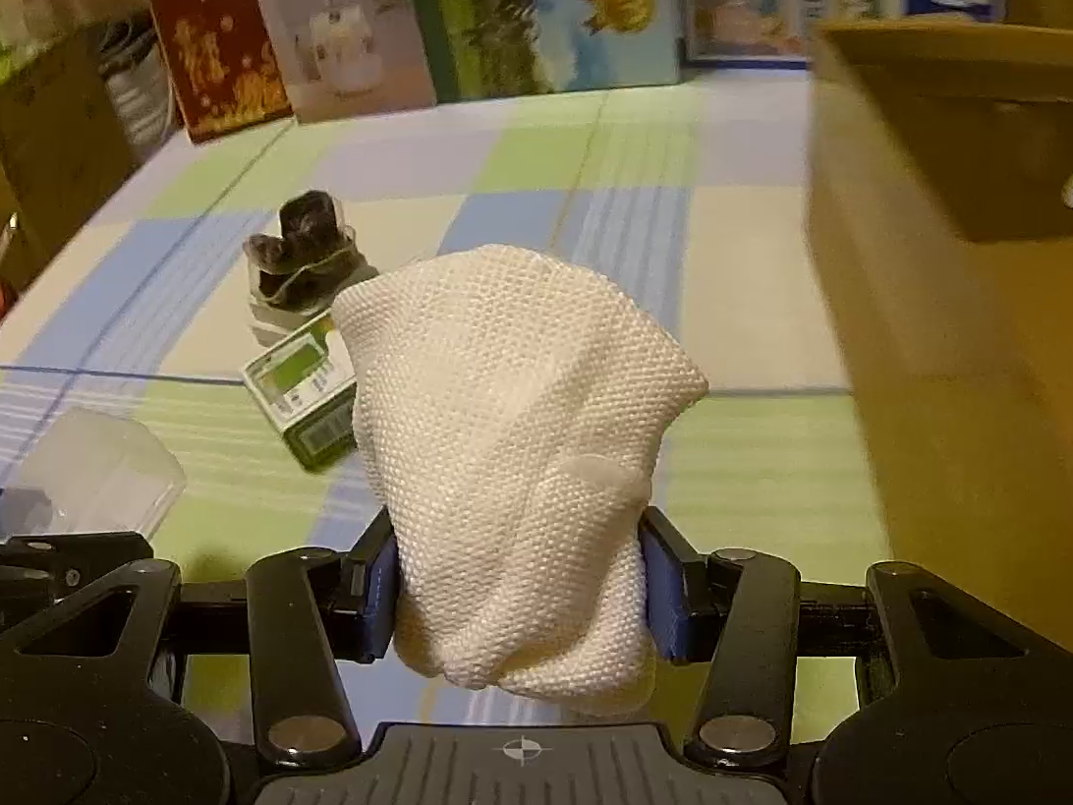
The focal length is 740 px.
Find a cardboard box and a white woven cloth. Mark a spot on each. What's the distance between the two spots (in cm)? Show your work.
Cardboard box: pixel (1005, 324), depth ~ 13.6 cm
White woven cloth: pixel (520, 395), depth ~ 11.7 cm
Offset across the image ~ 10.7 cm
Depth offset = 13.6 - 11.7 = 1.9 cm
Distance = sqrt(offset across the image**2 + depth offset**2) = sqrt(10.7**2 + 1.9**2) = 10.9 cm
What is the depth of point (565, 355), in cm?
11.8
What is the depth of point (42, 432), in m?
0.37
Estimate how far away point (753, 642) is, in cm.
7.3
